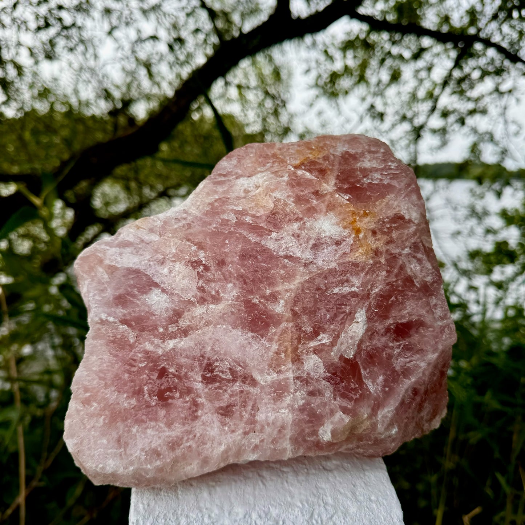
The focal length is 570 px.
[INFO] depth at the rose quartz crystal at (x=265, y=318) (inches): 12.9
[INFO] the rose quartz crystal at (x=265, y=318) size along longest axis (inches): 9.4
